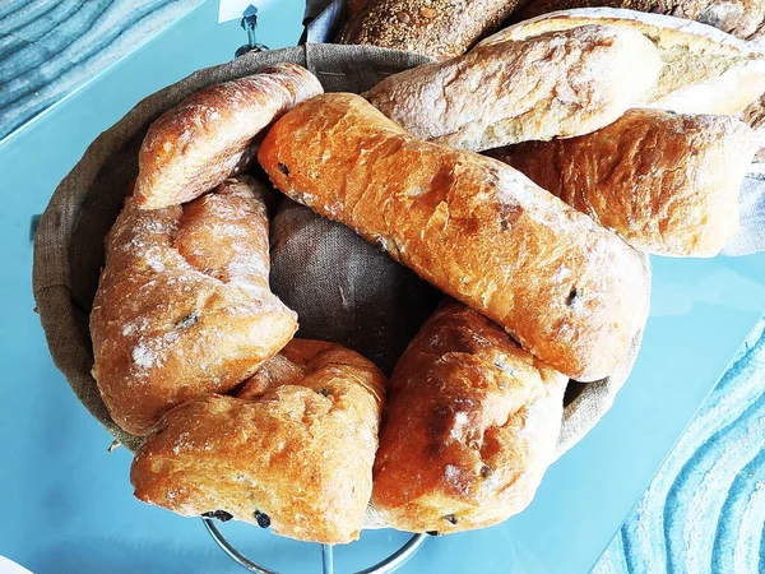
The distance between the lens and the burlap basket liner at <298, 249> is 74.2 cm.
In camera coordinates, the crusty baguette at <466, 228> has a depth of 67.3 cm.
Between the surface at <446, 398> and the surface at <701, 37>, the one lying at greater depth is the surface at <701, 37>.
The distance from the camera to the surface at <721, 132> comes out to 70.6 cm.
